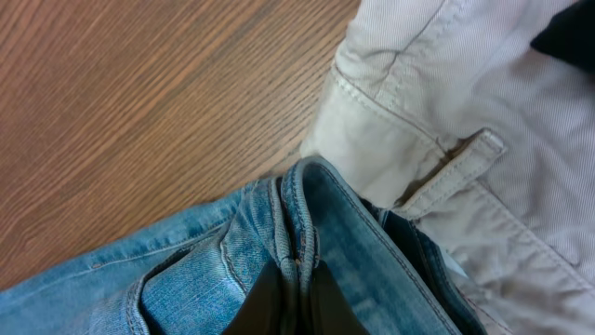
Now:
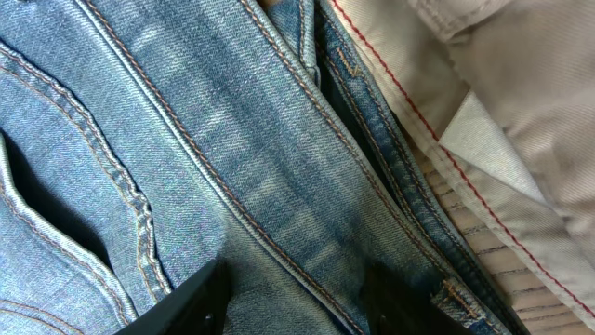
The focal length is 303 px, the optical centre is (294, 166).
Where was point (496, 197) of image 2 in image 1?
[457, 281]
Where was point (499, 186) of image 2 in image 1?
[457, 275]
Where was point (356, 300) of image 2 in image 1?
out of view
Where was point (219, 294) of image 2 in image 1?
on the gripper
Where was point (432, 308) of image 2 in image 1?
on the gripper
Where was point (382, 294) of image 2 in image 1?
on the gripper
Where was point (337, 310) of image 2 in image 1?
out of view
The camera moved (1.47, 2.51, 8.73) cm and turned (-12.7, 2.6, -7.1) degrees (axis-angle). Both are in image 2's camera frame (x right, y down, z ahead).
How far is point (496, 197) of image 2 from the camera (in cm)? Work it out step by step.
Match in image 1: (457, 281)
Lens distortion: small
Corrected for the turn = (457, 281) rotated by (12.7, -2.6, 7.1) degrees = (420, 224)
Parallax in x = 420 − 496 = -76 px
Pixels from centre = 420 − 294 = 126 px
Depth = (focal length × move right − pixels from centre × move ahead) ÷ parallax = (303 × 1.47 − 126 × 8.73) ÷ (-76) = (445.41 − 1099.98) ÷ (-76) = -654.57 ÷ (-76) = 8.6 cm
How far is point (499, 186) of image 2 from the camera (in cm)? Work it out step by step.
Match in image 1: (457, 275)
Lens distortion: small
Corrected for the turn = (457, 275) rotated by (12.7, -2.6, 7.1) degrees = (422, 219)
Parallax in x = 422 − 499 = -77 px
Pixels from centre = 422 − 294 = 128 px
Depth = (focal length × move right − pixels from centre × move ahead) ÷ parallax = (303 × 1.47 − 128 × 8.73) ÷ (-77) = (445.41 − 1117.44) ÷ (-77) = -672.03 ÷ (-77) = 8.7 cm
